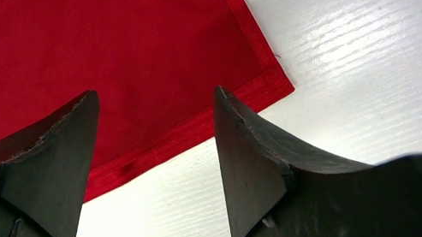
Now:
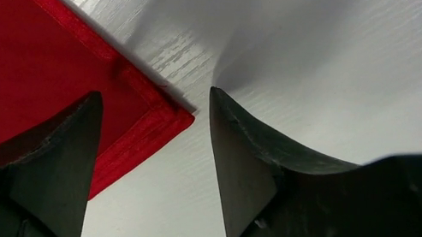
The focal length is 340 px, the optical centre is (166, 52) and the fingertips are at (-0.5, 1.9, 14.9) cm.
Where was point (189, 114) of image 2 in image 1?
[291, 85]
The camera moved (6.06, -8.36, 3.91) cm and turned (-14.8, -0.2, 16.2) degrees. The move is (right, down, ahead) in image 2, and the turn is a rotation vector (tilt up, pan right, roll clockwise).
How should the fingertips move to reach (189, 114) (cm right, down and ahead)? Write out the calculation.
Same point in image 1: (291, 85)
Lens distortion: small
With the camera's turn undone = (291, 85) rotated by (14.8, 0.2, -16.2) degrees = (287, -40)
Disparity in y = -40 - 114 = -154 px
Pixels from centre = -40 - 52 = -92 px
Depth = (focal length · move down - pixels from centre · move ahead) / disparity = (340 · (-8.36) - (-92) · 3.91) / (-154) = (-2842.4 - (-359.72)) / (-154) = -2482.68 / (-154) = 16.1 cm
Right of the camera = (x - centre x) · depth / focal length = (189 - 166) · 16.1 / 340 = 1.1 cm
Down from the camera = (y - centre y) · depth / focal length = (114 - 52) · 16.1 / 340 = 2.9 cm
From the fingertips = (right, down, depth) - fingertips = (1.1, 2.9, 16.1) - (-0.5, 1.9, 14.9) = (1.6, 1.0, 1.2) cm
Between the fingers? maybe
